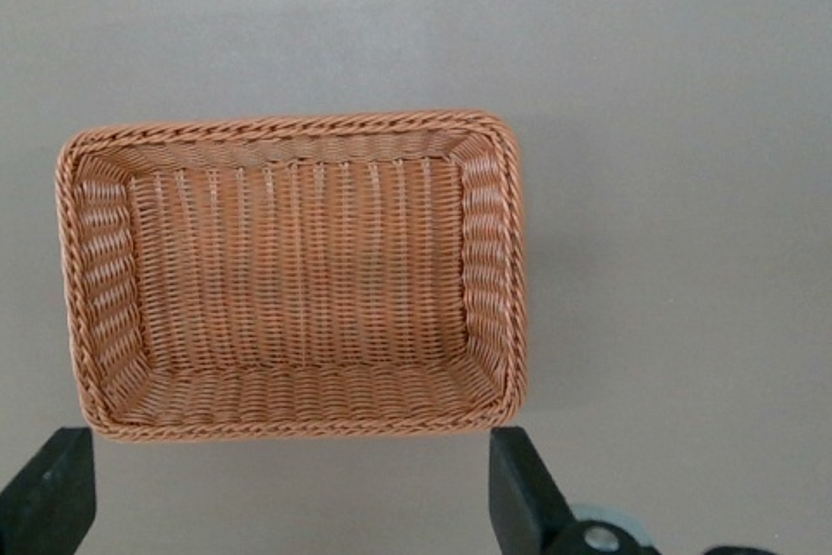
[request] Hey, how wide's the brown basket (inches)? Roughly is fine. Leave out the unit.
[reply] 9
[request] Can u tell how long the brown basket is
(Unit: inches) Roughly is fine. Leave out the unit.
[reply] 13
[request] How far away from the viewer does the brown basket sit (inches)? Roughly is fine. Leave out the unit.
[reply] 22
